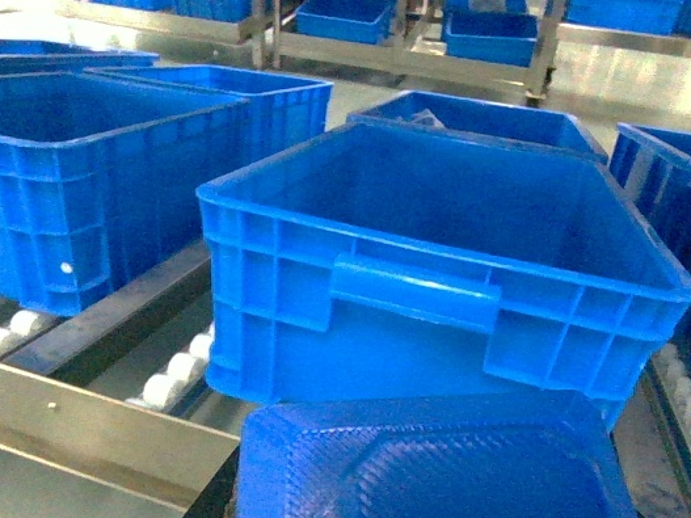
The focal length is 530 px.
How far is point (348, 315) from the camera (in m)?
0.354
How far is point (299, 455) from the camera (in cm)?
6.6
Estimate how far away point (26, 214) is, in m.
0.439
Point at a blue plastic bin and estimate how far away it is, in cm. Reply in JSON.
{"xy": [480, 121], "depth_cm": 103.9}
